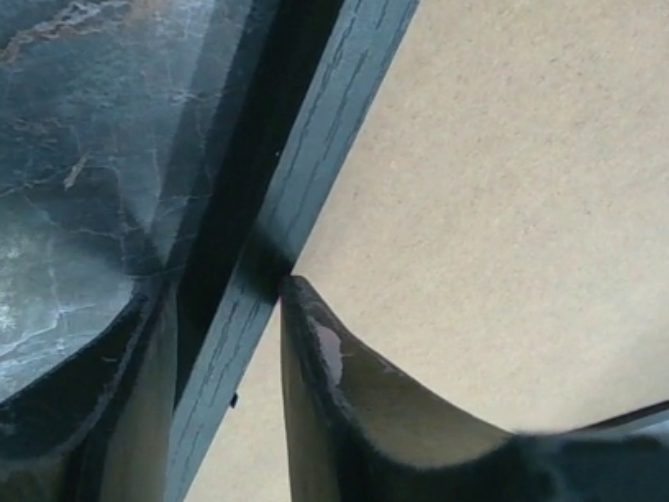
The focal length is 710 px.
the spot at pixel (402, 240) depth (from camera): 17.3 cm
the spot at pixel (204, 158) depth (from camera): 13.1 cm
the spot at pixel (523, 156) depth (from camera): 17.3 cm
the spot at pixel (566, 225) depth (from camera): 20.6 cm
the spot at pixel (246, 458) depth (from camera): 21.4 cm
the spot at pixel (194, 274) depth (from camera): 14.9 cm
